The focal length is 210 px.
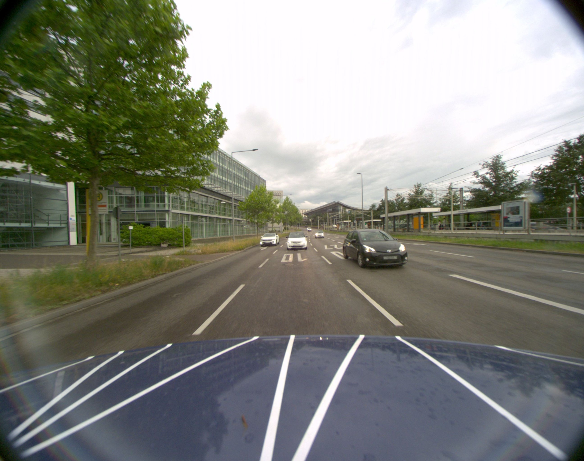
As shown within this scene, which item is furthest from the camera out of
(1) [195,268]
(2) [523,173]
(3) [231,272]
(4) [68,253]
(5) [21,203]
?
(2) [523,173]

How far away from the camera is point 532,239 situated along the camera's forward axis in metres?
12.1

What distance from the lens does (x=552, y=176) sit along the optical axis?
27211mm

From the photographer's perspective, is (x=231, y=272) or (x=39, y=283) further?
(x=231, y=272)

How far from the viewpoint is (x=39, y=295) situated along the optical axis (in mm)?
5060

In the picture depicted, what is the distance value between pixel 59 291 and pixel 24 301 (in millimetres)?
892

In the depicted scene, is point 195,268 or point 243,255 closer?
point 195,268

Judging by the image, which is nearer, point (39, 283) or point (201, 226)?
point (39, 283)

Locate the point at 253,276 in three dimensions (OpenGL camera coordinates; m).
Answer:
(-1.53, -1.68, -7.81)

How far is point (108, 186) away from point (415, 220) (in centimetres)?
2709

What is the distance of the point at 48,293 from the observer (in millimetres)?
4890

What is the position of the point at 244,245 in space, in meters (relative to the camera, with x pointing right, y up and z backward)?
(-5.13, -1.32, -21.80)

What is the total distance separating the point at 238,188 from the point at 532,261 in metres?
64.6

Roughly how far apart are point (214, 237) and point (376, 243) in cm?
3561

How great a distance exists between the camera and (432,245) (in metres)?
15.7

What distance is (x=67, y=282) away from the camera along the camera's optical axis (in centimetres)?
559

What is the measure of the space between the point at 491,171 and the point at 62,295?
2222 inches

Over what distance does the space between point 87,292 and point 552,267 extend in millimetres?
14913

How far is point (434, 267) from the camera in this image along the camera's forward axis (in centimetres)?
825

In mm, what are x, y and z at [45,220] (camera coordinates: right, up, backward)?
(-28909, 1489, -23972)

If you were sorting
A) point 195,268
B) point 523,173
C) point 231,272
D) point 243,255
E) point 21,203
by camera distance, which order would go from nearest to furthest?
point 231,272, point 195,268, point 243,255, point 21,203, point 523,173

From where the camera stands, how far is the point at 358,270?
8.14 meters

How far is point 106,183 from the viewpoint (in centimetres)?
831
